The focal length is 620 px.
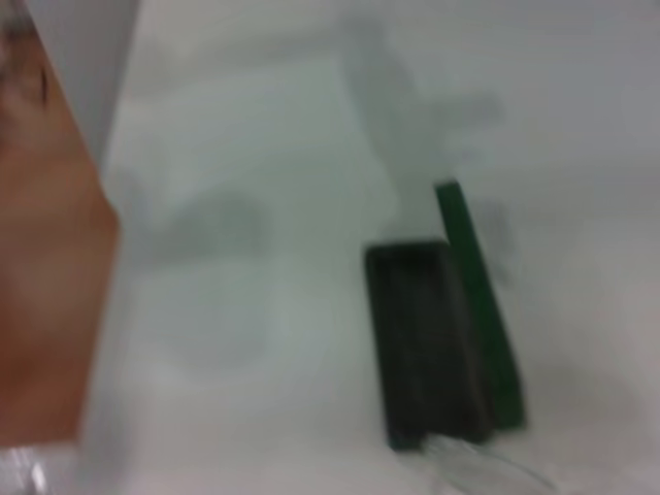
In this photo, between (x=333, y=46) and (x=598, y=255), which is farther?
(x=333, y=46)

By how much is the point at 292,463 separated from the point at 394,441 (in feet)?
0.211

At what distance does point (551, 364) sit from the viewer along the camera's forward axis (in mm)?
414

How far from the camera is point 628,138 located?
561 millimetres

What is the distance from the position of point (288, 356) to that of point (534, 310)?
175 millimetres

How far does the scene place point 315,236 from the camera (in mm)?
494

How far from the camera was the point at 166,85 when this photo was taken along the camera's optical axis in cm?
62.6

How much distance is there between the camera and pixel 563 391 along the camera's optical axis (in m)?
0.403

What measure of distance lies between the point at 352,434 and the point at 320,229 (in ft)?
0.553

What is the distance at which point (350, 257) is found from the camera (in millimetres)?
480

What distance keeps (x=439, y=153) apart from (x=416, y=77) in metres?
0.115

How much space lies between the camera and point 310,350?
43.0cm

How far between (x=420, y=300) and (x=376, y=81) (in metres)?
0.269

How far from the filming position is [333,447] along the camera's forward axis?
39.5 centimetres

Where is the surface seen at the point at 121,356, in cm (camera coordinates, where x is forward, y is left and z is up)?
(43.9, 15.1, -7.5)

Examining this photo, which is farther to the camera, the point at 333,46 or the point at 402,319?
the point at 333,46

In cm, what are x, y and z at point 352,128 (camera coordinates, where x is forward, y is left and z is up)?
(57.7, -1.4, 11.2)

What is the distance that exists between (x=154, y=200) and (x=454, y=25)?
389 millimetres

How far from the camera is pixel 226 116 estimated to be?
59.4 cm

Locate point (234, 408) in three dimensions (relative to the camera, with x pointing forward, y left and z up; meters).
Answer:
(0.406, 0.066, -0.104)
